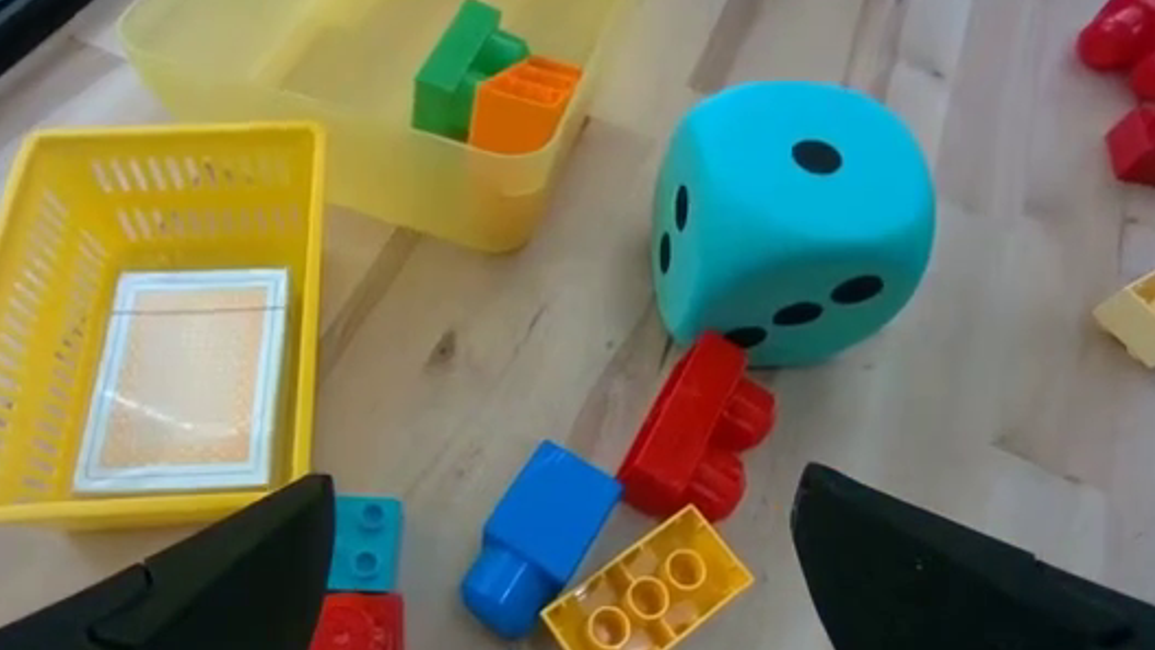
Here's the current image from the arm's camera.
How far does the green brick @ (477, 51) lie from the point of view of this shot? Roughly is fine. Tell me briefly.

331 mm from the camera.

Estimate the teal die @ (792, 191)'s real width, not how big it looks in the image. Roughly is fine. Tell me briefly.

Approximately 96 mm.

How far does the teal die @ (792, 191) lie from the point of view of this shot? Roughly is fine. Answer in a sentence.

The camera is 232 mm from the teal die @ (792, 191).

